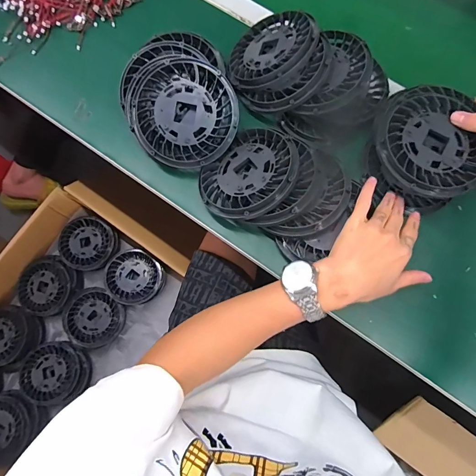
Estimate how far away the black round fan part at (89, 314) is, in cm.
82.1
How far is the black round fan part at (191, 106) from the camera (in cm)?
43.3
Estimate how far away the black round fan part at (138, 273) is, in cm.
83.1
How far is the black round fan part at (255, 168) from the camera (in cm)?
41.9
